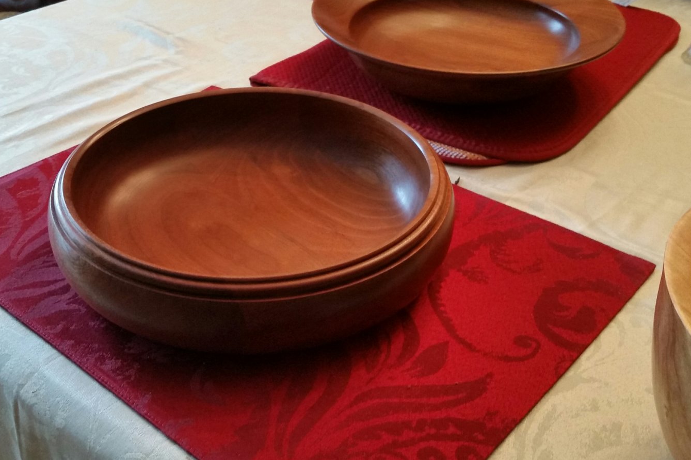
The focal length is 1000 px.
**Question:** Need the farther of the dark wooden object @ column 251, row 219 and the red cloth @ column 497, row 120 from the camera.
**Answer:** the red cloth

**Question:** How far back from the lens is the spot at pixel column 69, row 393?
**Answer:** 67.0 cm

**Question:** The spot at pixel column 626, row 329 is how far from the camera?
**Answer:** 71.1 cm

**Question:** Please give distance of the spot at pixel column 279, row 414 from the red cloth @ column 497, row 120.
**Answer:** 40.4 cm

